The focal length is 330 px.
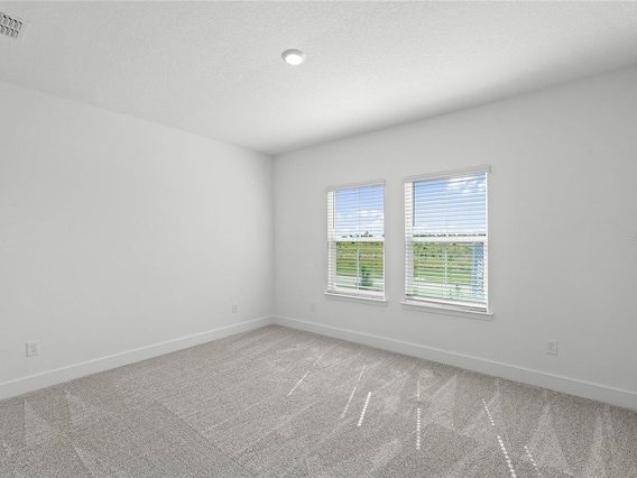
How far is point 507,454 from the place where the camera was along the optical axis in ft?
6.58

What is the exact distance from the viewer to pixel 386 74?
2.69 m

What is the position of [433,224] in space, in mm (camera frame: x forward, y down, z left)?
(3645, -152, -1243)

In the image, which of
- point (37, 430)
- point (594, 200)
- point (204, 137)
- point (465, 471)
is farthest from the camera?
point (204, 137)

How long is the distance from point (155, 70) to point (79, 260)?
6.32 ft

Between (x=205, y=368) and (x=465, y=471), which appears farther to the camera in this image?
(x=205, y=368)

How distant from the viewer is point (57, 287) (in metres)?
3.03

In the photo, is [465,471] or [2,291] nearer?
[465,471]

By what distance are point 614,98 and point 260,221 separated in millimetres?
4040

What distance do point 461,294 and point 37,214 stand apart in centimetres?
406

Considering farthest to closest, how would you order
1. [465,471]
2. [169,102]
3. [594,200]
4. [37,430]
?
[169,102]
[594,200]
[37,430]
[465,471]

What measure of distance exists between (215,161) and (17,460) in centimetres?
340

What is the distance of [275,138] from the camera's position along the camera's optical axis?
4.33 m

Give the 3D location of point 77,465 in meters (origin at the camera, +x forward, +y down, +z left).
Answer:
(1.91, 1.30, 1.39)

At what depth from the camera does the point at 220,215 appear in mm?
4458

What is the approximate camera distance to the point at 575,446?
209 cm

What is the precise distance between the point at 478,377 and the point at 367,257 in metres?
1.77

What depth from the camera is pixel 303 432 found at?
224 centimetres

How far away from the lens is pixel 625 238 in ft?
8.50

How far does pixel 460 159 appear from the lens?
3417 millimetres

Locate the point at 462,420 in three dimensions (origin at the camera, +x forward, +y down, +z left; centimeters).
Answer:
(239, 128, -102)

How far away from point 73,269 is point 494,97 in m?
4.25

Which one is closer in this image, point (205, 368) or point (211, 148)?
point (205, 368)
